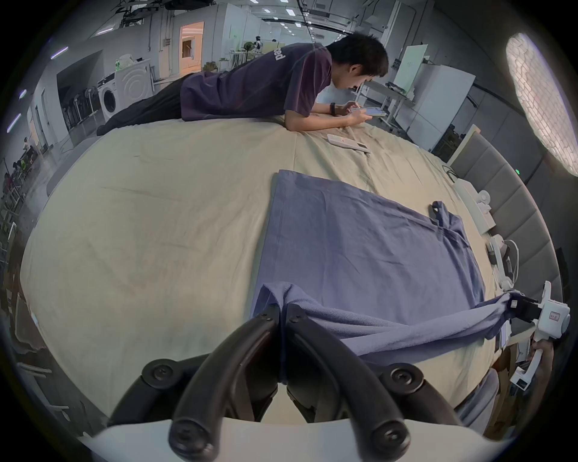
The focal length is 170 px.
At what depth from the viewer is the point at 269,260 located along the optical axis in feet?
0.745

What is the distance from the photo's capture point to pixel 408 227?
32.2cm

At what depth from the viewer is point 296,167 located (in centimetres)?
35.5

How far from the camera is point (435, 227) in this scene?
0.341 meters

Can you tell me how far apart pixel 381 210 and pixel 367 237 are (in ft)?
0.305

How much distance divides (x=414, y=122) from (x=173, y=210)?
3.863m

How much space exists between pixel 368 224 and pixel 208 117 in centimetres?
57.6

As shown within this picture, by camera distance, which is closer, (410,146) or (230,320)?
(230,320)

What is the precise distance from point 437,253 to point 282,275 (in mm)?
370

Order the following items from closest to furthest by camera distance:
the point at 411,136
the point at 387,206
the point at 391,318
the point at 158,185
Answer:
the point at 391,318, the point at 158,185, the point at 387,206, the point at 411,136

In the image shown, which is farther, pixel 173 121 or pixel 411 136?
pixel 411 136

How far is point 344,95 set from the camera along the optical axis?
3.294 meters

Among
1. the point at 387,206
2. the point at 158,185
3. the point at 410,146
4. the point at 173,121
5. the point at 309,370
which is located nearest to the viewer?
the point at 309,370

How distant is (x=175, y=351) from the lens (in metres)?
0.139

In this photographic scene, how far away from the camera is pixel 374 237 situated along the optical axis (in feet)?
0.931

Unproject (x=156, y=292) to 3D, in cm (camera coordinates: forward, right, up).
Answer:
(17.1, -17.4, -8.0)

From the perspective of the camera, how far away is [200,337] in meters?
0.157

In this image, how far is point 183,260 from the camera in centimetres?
20.4

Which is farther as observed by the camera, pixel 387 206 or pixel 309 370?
pixel 387 206

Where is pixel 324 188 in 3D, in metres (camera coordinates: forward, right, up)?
(0.323, 0.070, 0.084)

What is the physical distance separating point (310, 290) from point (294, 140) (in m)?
0.392

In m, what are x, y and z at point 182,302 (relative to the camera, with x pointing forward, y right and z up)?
(0.174, -0.133, -0.088)

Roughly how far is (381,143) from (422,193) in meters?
0.282
